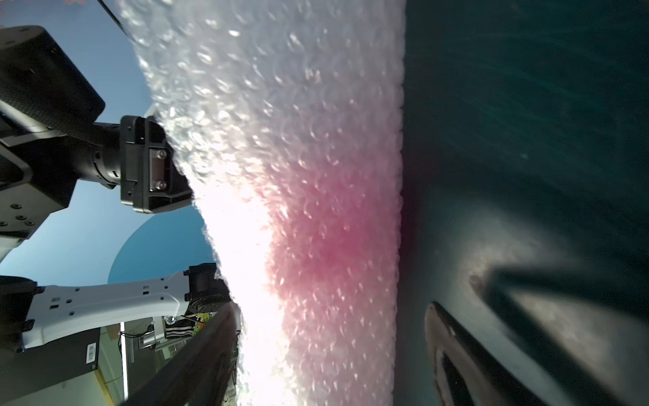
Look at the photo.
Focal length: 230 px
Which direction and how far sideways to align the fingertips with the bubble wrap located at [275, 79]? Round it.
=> 0.02 meters left
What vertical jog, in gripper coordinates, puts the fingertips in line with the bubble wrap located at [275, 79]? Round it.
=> 0.09 meters up
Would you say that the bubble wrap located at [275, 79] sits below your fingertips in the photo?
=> no
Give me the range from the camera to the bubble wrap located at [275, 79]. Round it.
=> 0.07 meters
